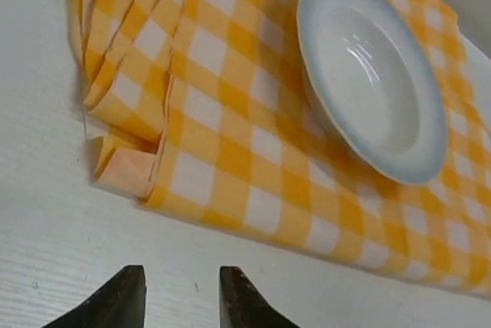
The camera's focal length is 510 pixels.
- Left or right of the claw is the plate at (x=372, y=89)?
- right
- Please report the distance between the fingertips and the cloth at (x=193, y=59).
- 209 mm
